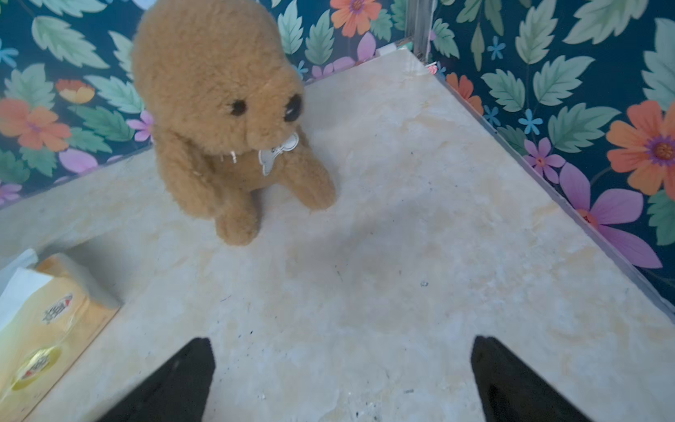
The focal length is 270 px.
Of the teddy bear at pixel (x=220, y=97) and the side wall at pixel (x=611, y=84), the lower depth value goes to the teddy bear.
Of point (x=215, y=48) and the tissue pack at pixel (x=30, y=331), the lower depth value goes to point (x=215, y=48).
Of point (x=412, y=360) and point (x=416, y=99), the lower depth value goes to point (x=412, y=360).
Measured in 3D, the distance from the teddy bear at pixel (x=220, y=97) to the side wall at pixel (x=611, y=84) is 0.349 m.
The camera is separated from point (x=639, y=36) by 0.224 m.
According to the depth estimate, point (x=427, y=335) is 0.258 m from the camera.
